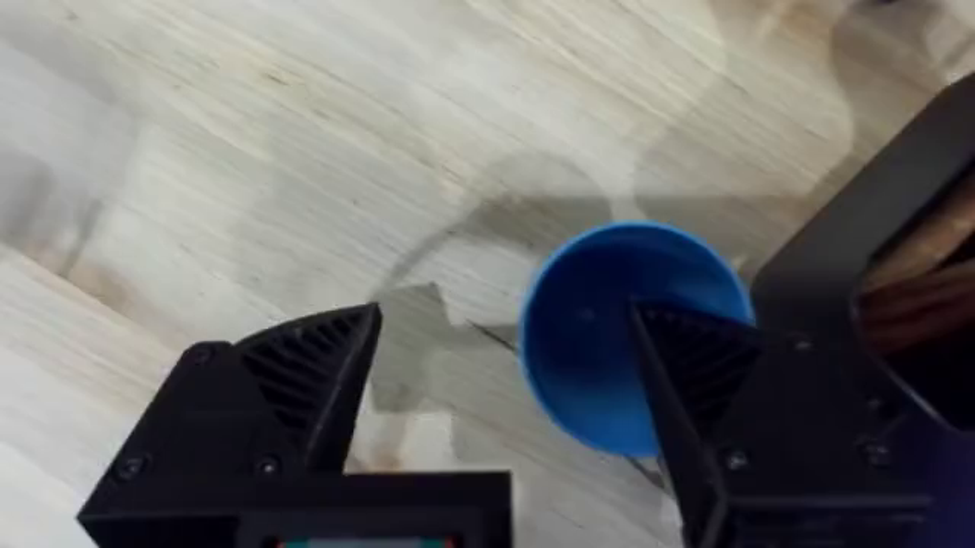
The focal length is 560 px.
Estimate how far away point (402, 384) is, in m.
0.286
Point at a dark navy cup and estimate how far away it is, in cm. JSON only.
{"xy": [584, 347], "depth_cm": 26.2}
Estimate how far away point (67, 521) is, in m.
0.292
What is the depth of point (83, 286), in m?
0.291
